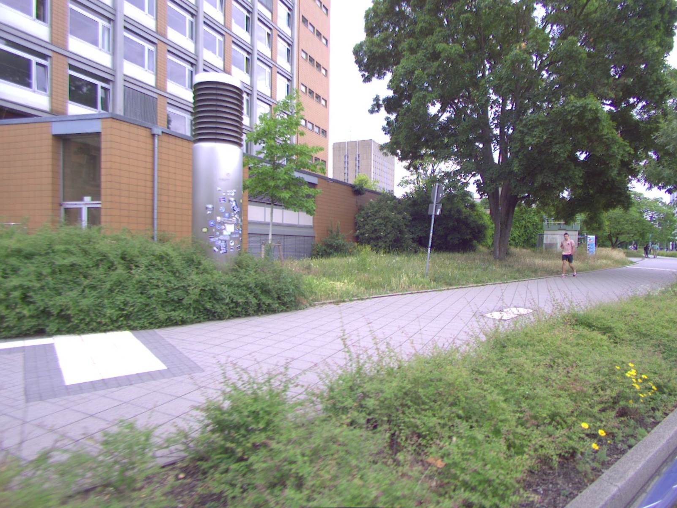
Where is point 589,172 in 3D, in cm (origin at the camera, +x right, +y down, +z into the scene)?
(1266, -393, 2067)

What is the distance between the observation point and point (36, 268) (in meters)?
6.15

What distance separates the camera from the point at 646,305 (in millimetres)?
6902

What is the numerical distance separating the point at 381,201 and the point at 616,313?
910 inches

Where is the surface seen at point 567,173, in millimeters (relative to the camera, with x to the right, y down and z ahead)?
(9533, -3228, 17134)

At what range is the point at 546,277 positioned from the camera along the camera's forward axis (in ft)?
52.2

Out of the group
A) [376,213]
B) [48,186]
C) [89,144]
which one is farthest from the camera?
[376,213]

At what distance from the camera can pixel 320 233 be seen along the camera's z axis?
24.2 meters

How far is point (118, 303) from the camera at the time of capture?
6.34 m

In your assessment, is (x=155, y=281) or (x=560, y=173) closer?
(x=155, y=281)

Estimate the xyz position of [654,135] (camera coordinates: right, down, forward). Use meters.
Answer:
(6.29, -2.26, 8.11)

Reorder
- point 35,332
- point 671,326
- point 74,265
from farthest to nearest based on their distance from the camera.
point 74,265 → point 35,332 → point 671,326

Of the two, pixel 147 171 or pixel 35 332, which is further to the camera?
pixel 147 171

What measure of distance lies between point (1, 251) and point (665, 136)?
38.6 ft

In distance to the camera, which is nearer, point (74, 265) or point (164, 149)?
point (74, 265)

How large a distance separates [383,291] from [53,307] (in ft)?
22.4

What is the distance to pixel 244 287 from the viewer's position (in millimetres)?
7492

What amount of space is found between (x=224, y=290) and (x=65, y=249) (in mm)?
2407

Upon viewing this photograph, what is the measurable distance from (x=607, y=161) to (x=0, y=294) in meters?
22.1

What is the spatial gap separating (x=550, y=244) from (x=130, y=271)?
3340 centimetres

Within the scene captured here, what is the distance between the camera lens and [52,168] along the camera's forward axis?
46.6 feet

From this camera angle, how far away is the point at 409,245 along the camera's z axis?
1092 inches

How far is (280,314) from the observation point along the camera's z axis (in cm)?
766
